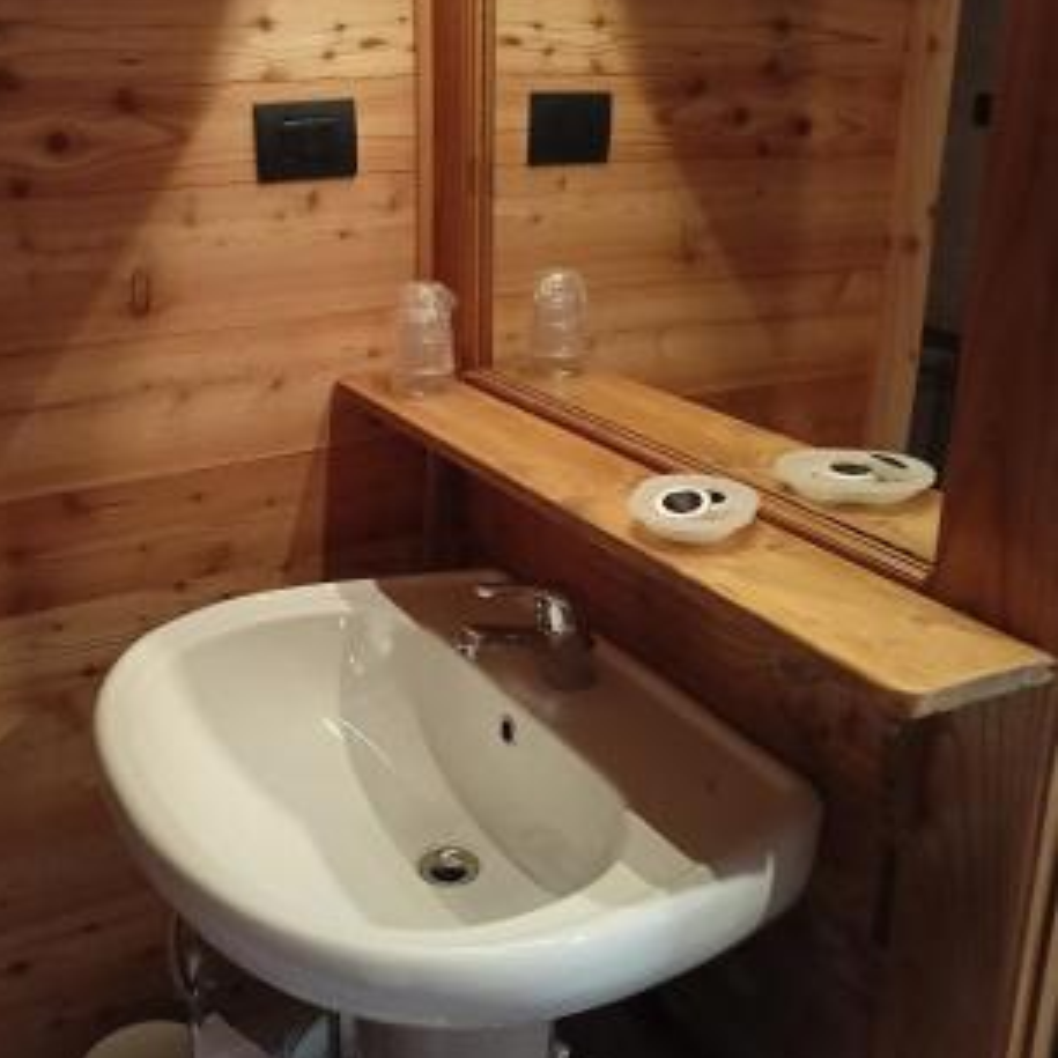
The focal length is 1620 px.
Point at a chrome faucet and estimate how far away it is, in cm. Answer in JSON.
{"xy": [539, 636], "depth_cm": 141.2}
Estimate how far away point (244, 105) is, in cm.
151.0
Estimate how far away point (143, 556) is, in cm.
158.9
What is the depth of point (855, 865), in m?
1.264
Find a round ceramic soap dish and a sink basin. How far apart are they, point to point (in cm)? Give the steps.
Round ceramic soap dish: at (692, 508), depth ≈ 123.2 cm
Sink basin: at (459, 775), depth ≈ 144.1 cm
Difference in the image plane ≈ 29.8 cm
Depth difference = 144.1 − 123.2 = 20.9 cm
Distance = √(difference in the image plane² + depth difference²) = √(29.8² + 20.9²) = 36.4 cm
